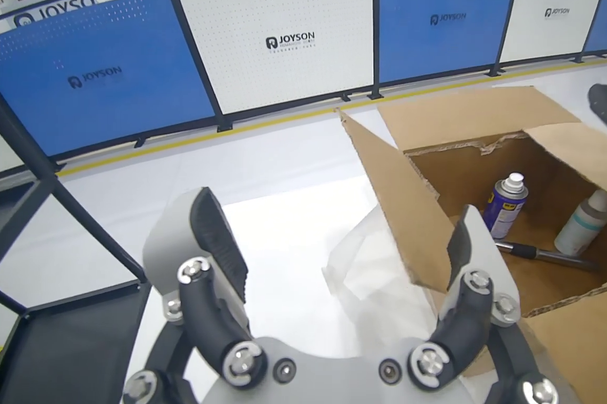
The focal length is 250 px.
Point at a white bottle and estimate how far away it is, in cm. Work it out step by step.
Position in the image: (592, 214)
Edge pixels: (573, 213), (597, 233)
Span in pixels = √((597 - 573)² + (233 - 213)²) = 31 px
Actual span ≈ 4.0 cm
Distance = focal length · actual span / span in pixels = 250 · 4.0 / 31 = 32.3 cm
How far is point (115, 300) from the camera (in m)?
0.615
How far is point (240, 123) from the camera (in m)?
2.331
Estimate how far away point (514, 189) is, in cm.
34.4
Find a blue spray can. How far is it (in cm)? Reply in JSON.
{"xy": [508, 195], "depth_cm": 34.7}
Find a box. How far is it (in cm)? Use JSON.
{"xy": [602, 326], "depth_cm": 15.5}
